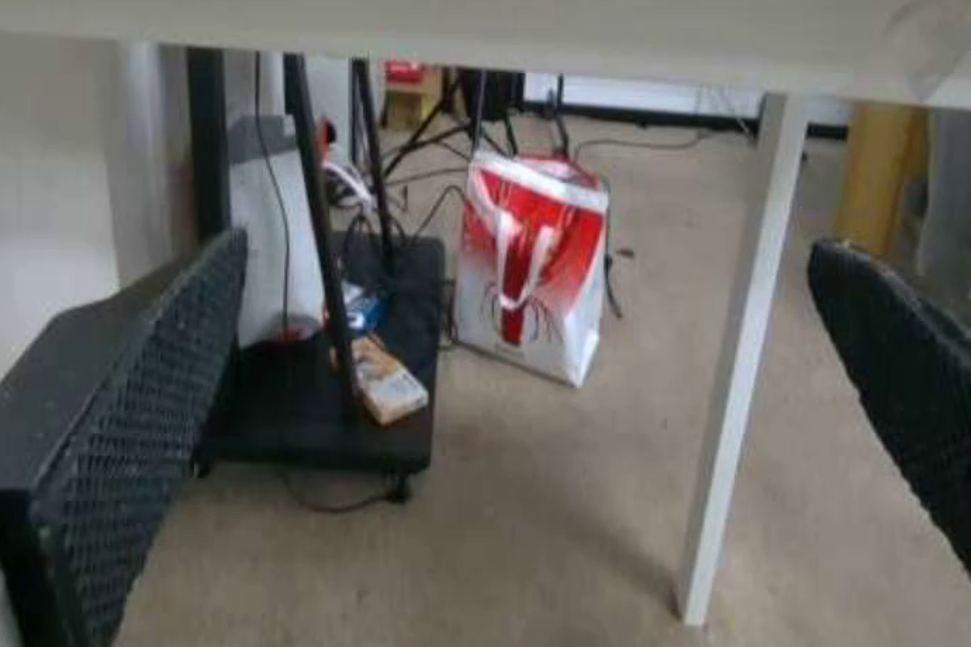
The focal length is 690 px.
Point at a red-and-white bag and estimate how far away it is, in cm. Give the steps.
Position in the image: (532, 235)
Opposite edges: (459, 260), (603, 276)
Apparent span = sqrt((603 - 459)^2 + (276 - 260)^2) = 145 px
Actual span: about 29.3 cm
Depth = focal length * actual span / apparent span = 690 * 29.3 / 145 = 139.4 cm
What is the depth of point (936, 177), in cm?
160.9
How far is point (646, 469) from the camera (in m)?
1.210
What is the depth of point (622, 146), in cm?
276.7
